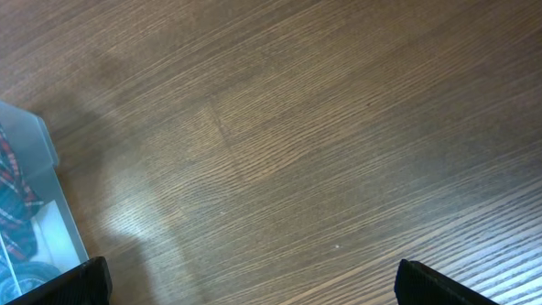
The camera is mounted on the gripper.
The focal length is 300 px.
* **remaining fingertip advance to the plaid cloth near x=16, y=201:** 16.2 centimetres
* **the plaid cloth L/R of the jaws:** left
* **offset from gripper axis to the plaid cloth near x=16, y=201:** left by 22.9 centimetres / down by 7.5 centimetres
